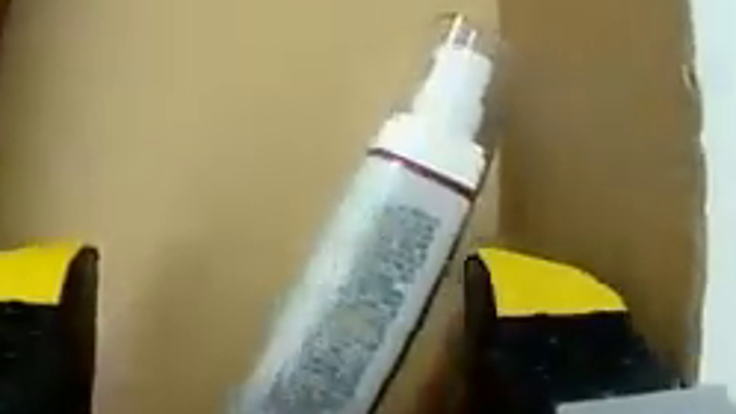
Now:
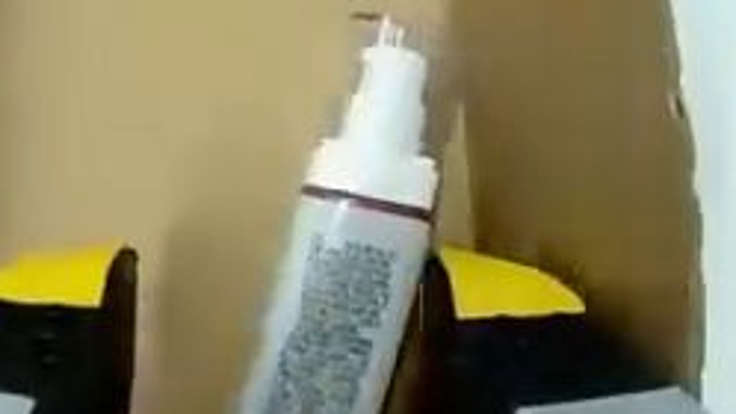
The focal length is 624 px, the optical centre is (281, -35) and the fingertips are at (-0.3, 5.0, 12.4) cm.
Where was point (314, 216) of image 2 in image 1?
[375, 176]
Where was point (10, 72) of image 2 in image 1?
[89, 41]
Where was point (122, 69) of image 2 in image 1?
[196, 49]
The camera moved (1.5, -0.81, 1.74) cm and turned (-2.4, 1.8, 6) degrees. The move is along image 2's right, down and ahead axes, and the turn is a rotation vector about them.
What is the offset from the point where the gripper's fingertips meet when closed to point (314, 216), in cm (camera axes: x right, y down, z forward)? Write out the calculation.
Match in image 1: (375, 176)
Lens distortion: significant, but it mostly cancels in the depth
With the camera's turn undone = (375, 176) rotated by (2.4, -1.8, -6) degrees = (374, 137)
Parallax in y = 137 - 216 = -79 px
Pixels from centre = 137 - (-35) = 172 px
Depth = (focal length * move down - pixels from centre * move ahead) / parallax = (624 * (-0.81) - 172 * 1.74) / (-79) = (-505.44 - 299.28) / (-79) = -804.72 / (-79) = 10.2 cm
Right of the camera ~ 0.6 cm
Down from the camera ~ 4.4 cm
From the fingertips = (right, down, depth) - fingertips = (0.6, 4.4, 10.2) - (-0.3, 5.0, 12.4) = (0.9, -0.6, -2.2) cm
Would the fingertips close on that exact spot? yes
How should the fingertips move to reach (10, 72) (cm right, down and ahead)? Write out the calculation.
Match in image 1: (89, 41)
Lens distortion: too large to triangulate
Estimated depth ~ 15.4 cm
Right of the camera ~ -7.3 cm
Down from the camera ~ 2.9 cm
From the fingertips = (right, down, depth) - fingertips = (-7.3, 2.9, 15.4) - (-0.3, 5.0, 12.4) = (-7.0, -2.1, 3.0) cm
Would the fingertips close on that exact spot? no
